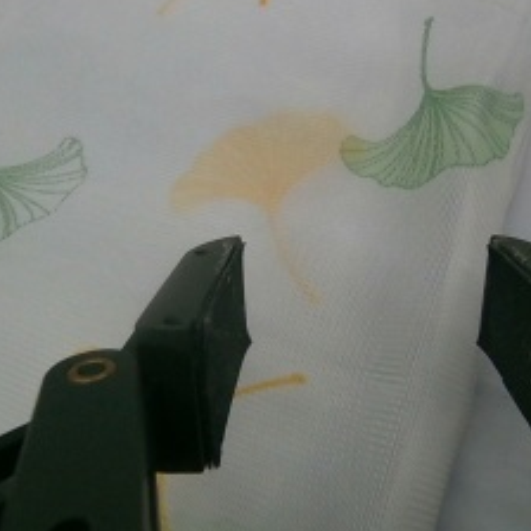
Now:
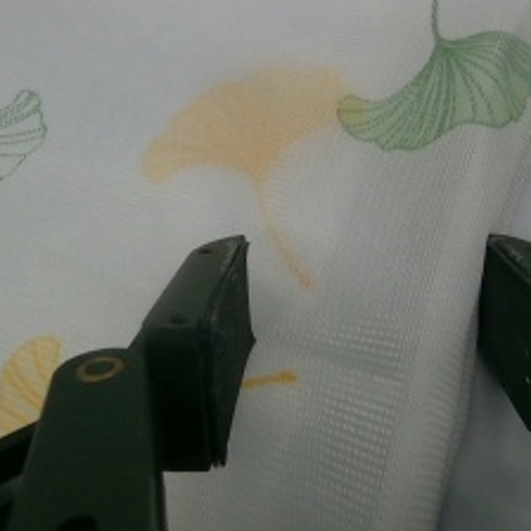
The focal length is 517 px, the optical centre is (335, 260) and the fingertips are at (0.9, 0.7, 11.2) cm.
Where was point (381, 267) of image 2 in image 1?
[379, 285]
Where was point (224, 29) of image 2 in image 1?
[241, 81]
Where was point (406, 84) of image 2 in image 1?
[400, 127]
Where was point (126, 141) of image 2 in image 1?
[157, 179]
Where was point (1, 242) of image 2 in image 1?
[50, 269]
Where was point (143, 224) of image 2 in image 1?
[172, 251]
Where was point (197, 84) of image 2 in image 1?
[218, 129]
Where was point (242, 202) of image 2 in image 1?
[258, 231]
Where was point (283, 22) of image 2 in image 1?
[292, 75]
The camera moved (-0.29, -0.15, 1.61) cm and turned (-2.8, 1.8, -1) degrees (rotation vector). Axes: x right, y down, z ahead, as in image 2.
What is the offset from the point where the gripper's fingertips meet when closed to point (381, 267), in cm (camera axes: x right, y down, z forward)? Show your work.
Same point in image 1: (379, 285)
Lens distortion: small
With the camera's turn undone = (379, 285) rotated by (2.8, -1.8, 1) degrees = (362, 260)
Parallax in x = 362 - 381 = -19 px
Pixels from centre = 362 - 335 = 27 px
Depth = (focal length * move right - pixels from centre * move ahead) / parallax = (517 * (-0.29) - 27 * 1.61) / (-19) = (-149.93 - 43.47) / (-19) = -193.4 / (-19) = 10.2 cm
Right of the camera = (x - centre x) * depth / focal length = (381 - 335) * 10.2 / 517 = 0.9 cm
Down from the camera = (y - centre y) * depth / focal length = (267 - 260) * 10.2 / 517 = 0.1 cm
From the fingertips = (right, down, depth) - fingertips = (0.9, 0.1, 10.2) - (0.9, 0.7, 11.2) = (0.0, -0.6, -1.0) cm
If I closed now, would that point be between the fingertips? yes
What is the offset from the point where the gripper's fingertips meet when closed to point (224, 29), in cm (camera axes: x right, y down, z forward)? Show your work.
Same point in image 1: (241, 81)
Lens distortion: small
With the camera's turn undone = (241, 81) rotated by (2.8, -1.8, 1) degrees = (226, 49)
Parallax in y = 49 - 29 = 20 px
Pixels from centre = 49 - 260 = -211 px
Depth = (focal length * move down - pixels from centre * move ahead) / parallax = (517 * (-0.15) - (-211) * 1.61) / 20 = (-77.55 - (-339.71)) / 20 = 262.16 / 20 = 13.1 cm
Right of the camera = (x - centre x) * depth / focal length = (224 - 335) * 13.1 / 517 = -2.8 cm
Down from the camera = (y - centre y) * depth / focal length = (29 - 260) * 13.1 / 517 = -5.9 cm
From the fingertips = (right, down, depth) - fingertips = (-2.8, -5.9, 13.1) - (0.9, 0.7, 11.2) = (-3.7, -6.6, 1.9) cm
If I closed now, would that point be between the fingertips? no
